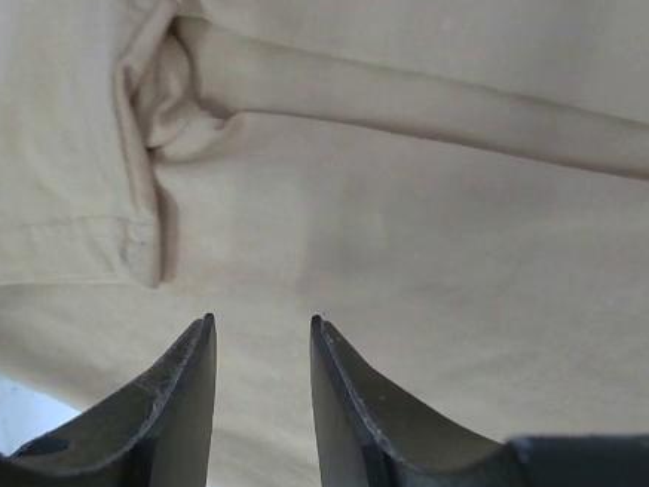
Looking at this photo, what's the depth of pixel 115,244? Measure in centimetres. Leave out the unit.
20.7
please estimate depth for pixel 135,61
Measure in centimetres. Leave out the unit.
16.1
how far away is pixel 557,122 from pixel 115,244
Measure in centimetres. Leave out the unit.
15.0
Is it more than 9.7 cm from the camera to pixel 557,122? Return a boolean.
True
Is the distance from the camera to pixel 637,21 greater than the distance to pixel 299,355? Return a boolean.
False
